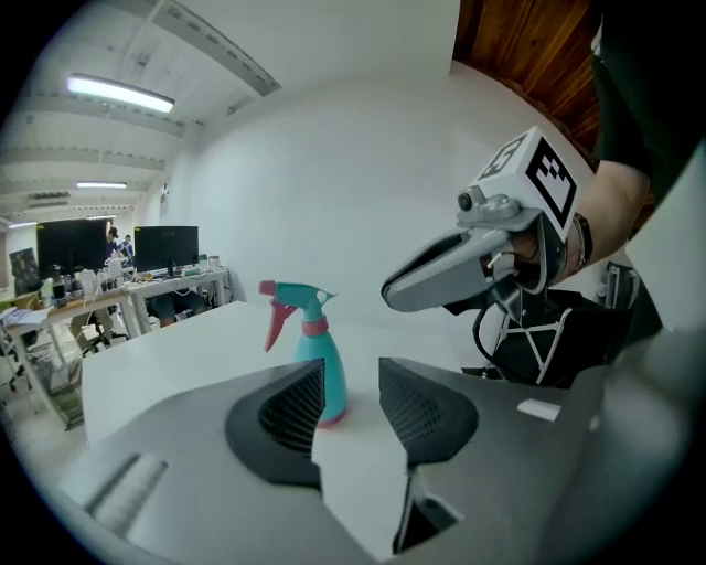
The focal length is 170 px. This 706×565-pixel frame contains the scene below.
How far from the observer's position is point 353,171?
1060 mm

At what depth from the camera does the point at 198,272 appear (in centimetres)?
119.0

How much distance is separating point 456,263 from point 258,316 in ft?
1.890

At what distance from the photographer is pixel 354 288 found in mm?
1216

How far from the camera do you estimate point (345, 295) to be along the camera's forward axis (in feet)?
4.080

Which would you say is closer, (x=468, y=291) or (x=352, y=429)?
(x=468, y=291)

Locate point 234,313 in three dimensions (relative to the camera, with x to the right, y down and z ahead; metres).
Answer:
(-0.411, 0.122, 0.507)

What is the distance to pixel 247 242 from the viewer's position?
1.408 meters

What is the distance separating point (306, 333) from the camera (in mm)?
178

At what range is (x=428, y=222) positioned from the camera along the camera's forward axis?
100.3 centimetres

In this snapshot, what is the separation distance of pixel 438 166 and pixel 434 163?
0.033 meters

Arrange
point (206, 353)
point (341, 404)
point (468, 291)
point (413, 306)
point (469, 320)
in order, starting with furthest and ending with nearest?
1. point (469, 320)
2. point (206, 353)
3. point (341, 404)
4. point (413, 306)
5. point (468, 291)

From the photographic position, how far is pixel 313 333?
0.583ft

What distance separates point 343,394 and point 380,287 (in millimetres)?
1002

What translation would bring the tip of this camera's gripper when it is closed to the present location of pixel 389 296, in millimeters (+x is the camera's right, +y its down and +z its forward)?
(23, -39, 25)

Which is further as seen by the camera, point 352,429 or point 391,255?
point 391,255

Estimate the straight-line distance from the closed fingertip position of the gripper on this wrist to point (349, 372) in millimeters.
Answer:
223

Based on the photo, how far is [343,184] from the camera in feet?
3.600

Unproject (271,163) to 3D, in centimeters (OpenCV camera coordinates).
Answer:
(-70.0, -100.7, 120.6)

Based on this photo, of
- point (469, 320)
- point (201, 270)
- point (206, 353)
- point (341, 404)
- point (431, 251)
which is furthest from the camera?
point (201, 270)

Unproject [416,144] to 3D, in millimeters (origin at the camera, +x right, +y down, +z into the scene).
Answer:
(437, -921, 913)

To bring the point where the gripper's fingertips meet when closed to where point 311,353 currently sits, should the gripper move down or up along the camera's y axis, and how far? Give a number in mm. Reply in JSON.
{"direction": "down", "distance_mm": 31}

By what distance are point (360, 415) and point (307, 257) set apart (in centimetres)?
118.7

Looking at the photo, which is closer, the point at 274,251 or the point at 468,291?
the point at 468,291

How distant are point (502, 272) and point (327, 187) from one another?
1267mm

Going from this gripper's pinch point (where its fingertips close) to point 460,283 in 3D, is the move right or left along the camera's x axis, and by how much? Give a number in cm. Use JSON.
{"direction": "right", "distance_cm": 6.9}

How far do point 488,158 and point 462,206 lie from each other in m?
1.287
